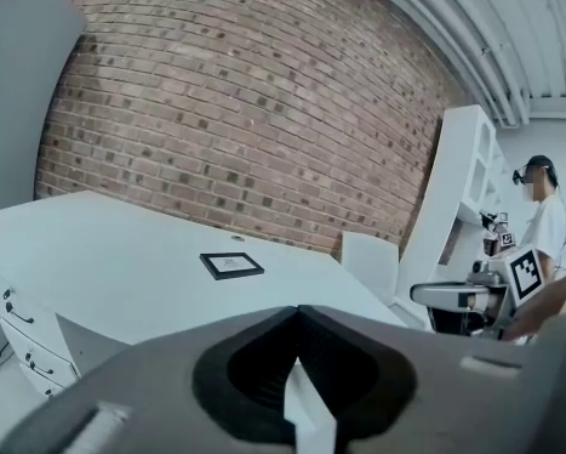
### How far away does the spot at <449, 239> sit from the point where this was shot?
Around 1.188 metres.

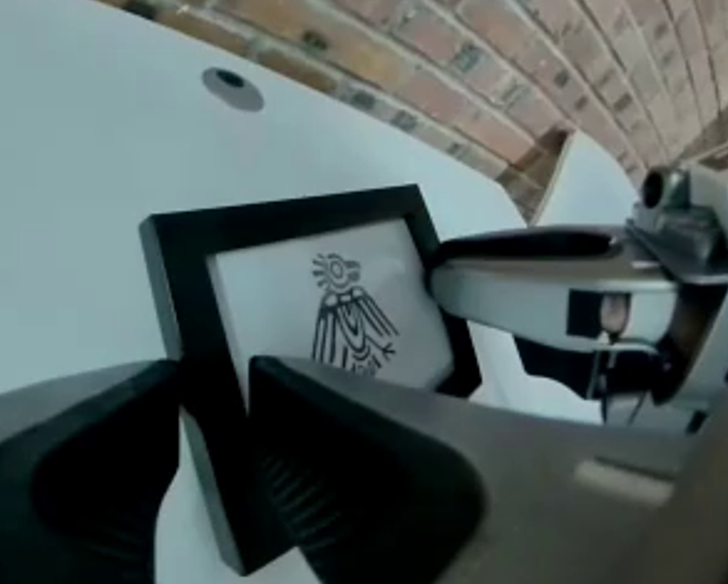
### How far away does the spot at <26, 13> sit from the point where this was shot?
Around 0.140 metres.

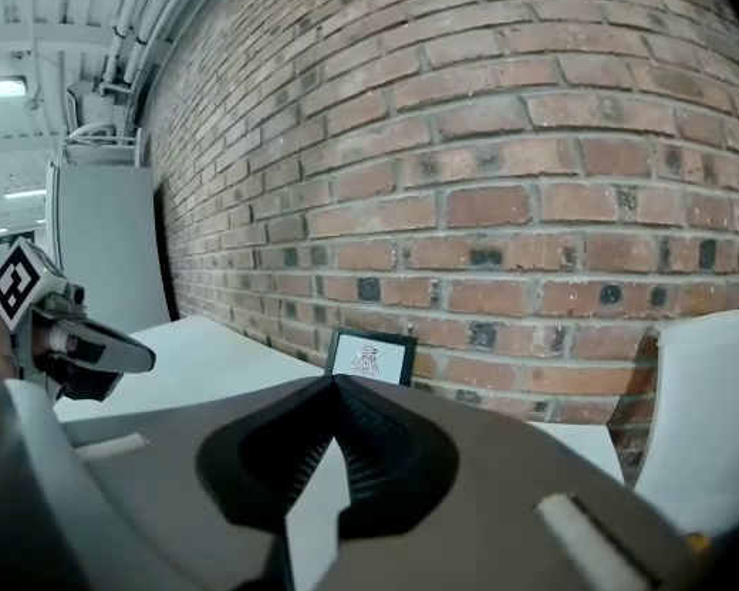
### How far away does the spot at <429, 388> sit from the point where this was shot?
Around 0.352 metres.

